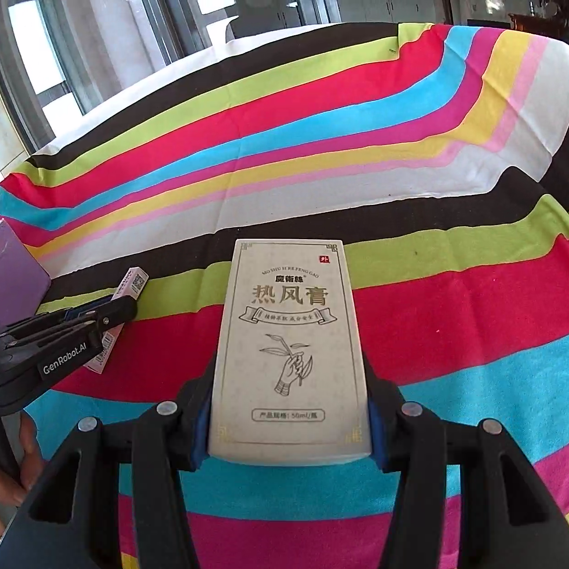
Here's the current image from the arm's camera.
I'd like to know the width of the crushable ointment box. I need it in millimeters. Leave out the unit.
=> 50
